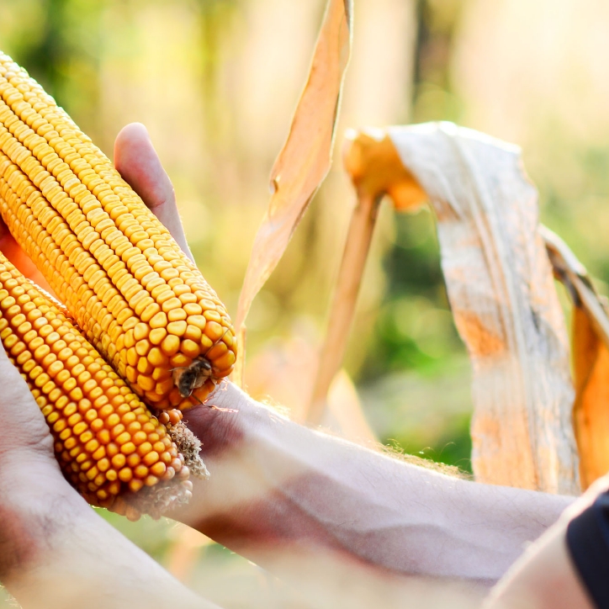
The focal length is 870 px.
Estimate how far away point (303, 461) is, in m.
0.399
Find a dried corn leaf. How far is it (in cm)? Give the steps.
Location: (500, 305)
Edges: (455, 126), (544, 489)
Size in the image = sqrt((544 - 455)^2 + (489 - 126)^2) = 374 px
True size ≈ 19.0 cm
Depth = focal length * true size / size in the image = 870 * 19.0 / 374 = 44.2 cm
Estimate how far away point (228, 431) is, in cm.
38.9
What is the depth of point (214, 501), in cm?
37.7
